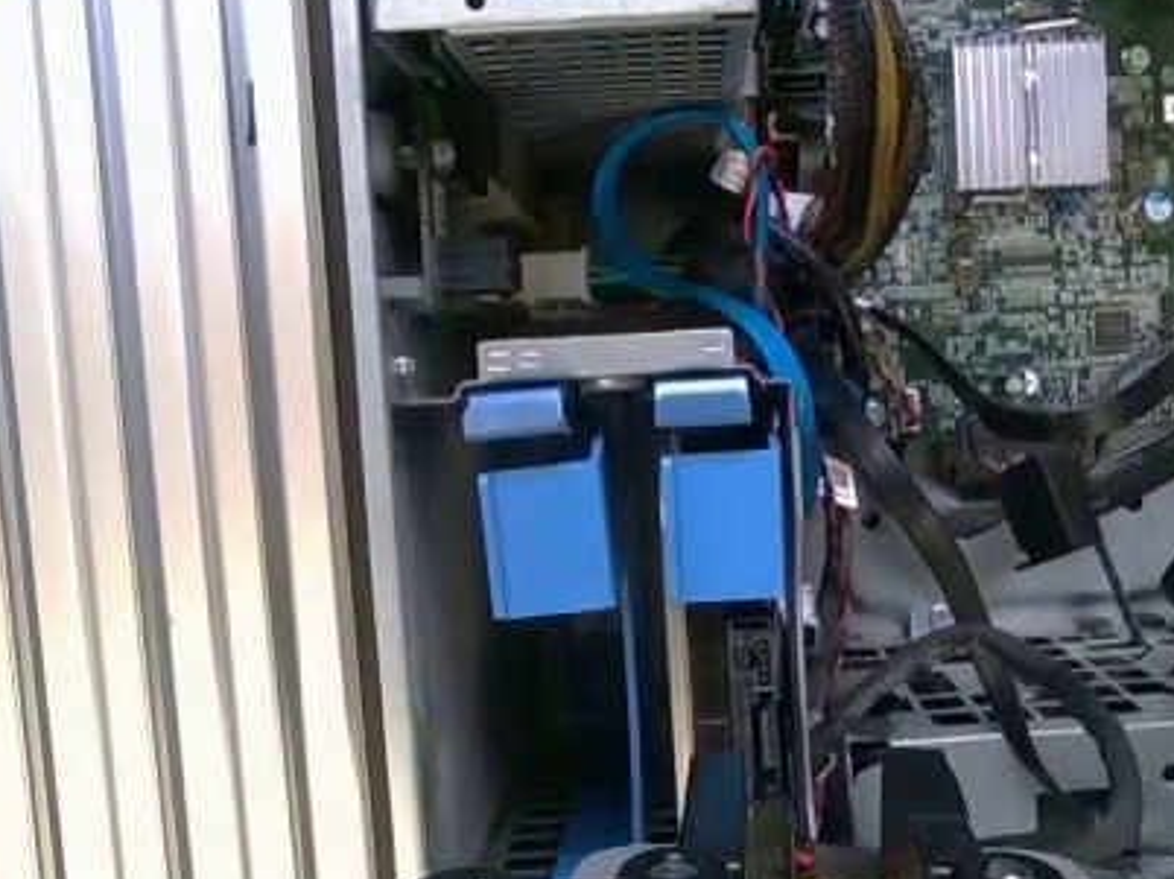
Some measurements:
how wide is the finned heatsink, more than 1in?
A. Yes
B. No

A. Yes

